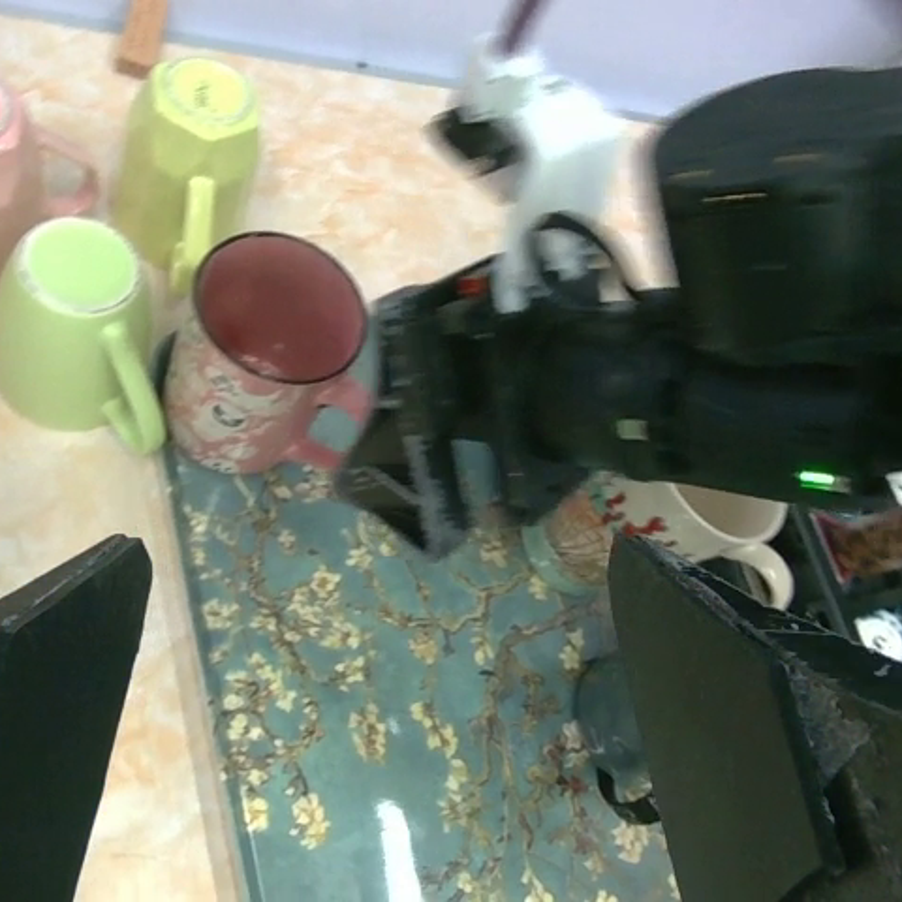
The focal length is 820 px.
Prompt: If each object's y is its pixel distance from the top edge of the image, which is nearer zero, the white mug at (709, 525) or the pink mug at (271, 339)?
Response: the pink mug

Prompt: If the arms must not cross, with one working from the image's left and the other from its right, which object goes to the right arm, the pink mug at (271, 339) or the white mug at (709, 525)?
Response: the white mug

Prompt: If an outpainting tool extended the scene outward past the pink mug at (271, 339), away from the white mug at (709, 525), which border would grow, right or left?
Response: left

